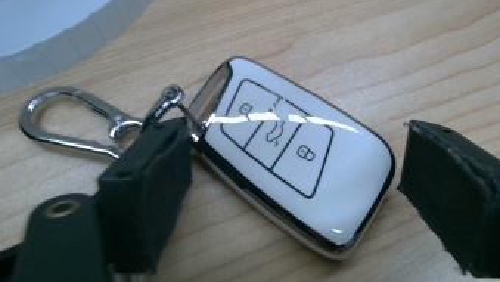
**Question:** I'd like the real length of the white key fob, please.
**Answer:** about 0.062 m

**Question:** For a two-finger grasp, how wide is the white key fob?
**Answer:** about 0.037 m

